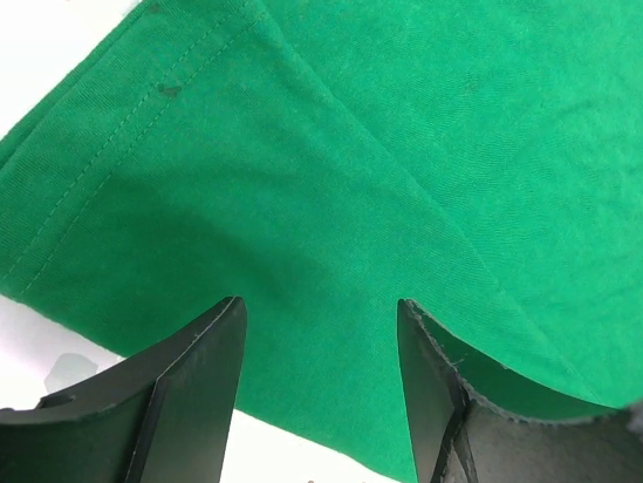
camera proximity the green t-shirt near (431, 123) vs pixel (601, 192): The green t-shirt near (431, 123).
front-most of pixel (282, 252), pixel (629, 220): Pixel (282, 252).
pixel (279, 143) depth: 162 mm.
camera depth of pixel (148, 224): 148 mm.
